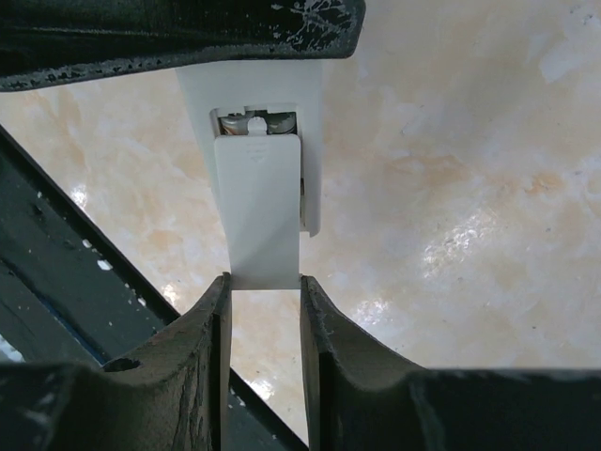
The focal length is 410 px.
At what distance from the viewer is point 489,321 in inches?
8.90

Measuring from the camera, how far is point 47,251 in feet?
0.879

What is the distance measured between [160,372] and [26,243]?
0.263m

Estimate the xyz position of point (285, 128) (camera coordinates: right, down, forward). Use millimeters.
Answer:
(-4, -27, 113)

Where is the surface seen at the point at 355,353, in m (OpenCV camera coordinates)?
(0.011, 0.025, 0.081)

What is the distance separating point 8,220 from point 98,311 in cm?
8.8

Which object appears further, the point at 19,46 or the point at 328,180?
the point at 328,180

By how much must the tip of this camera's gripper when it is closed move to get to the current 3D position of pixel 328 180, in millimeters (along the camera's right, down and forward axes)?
(27, -46, 75)

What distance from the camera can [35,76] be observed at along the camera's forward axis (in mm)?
71

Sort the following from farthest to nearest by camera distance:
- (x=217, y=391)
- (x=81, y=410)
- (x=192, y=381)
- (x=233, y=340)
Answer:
1. (x=233, y=340)
2. (x=217, y=391)
3. (x=192, y=381)
4. (x=81, y=410)

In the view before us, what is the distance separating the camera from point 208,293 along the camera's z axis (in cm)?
12.2

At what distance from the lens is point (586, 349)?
0.722 feet

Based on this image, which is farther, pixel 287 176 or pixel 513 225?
pixel 513 225

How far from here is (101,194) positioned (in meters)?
0.252

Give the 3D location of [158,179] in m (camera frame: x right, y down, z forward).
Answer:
(-0.086, -0.028, 0.242)

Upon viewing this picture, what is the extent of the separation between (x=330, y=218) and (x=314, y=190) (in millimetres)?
103

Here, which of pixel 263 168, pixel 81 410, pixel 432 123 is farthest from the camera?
pixel 432 123

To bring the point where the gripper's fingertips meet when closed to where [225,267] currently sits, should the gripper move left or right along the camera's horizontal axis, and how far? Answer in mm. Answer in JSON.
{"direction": "left", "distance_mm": 34}

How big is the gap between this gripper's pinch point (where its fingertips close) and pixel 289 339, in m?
0.115

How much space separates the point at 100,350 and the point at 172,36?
0.265 metres

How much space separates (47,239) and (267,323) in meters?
0.160

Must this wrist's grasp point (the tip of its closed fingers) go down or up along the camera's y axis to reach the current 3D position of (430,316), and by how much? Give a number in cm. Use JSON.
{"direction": "down", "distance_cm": 2.9}

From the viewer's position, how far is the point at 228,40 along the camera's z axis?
80 mm

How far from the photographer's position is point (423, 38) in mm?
197

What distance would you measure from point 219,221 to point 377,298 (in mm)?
103

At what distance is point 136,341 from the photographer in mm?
273

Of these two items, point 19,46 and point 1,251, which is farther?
point 1,251
